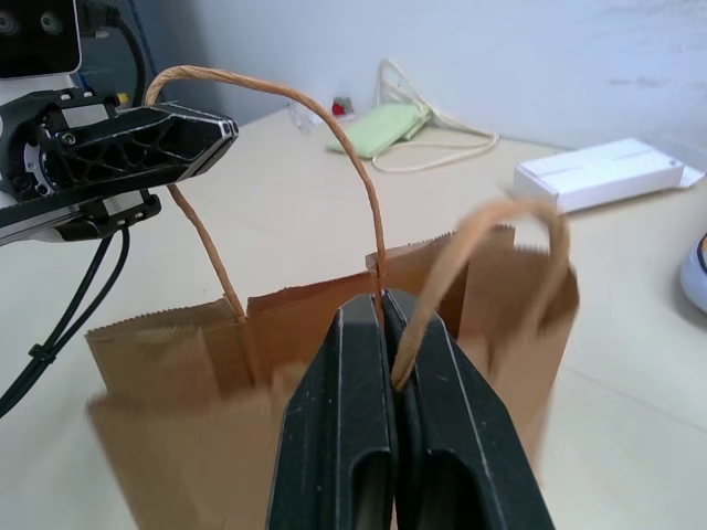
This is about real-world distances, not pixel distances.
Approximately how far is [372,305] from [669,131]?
2.108 ft

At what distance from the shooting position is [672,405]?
0.274 metres

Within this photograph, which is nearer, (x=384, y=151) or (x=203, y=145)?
(x=203, y=145)

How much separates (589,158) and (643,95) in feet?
0.435

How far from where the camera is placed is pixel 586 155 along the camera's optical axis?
20.94 inches

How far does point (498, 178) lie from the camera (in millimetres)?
588

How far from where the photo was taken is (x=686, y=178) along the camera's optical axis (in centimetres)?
51.6

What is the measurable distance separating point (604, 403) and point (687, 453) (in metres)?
0.047

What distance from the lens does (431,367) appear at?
0.218ft

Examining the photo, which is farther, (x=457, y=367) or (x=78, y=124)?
(x=78, y=124)

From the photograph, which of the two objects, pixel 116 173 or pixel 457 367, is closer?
pixel 457 367

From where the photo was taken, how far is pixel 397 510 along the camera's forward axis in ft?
0.205

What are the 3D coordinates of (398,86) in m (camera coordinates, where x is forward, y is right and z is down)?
(0.822, 0.096, -0.337)

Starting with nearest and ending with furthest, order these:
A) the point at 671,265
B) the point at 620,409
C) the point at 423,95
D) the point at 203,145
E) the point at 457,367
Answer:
the point at 457,367, the point at 203,145, the point at 620,409, the point at 671,265, the point at 423,95

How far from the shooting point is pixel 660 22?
51.4cm

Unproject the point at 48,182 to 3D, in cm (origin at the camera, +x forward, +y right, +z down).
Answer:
(16.3, -11.3, -3.1)

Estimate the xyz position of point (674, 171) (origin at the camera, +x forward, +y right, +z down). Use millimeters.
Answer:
(490, 372, -106)

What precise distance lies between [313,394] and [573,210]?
19.66 inches

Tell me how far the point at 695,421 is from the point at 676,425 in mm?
12

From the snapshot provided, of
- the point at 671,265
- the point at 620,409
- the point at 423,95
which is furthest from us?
the point at 423,95

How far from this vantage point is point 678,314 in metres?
0.336

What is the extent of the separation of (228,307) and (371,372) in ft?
0.428

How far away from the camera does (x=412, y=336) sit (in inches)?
2.74
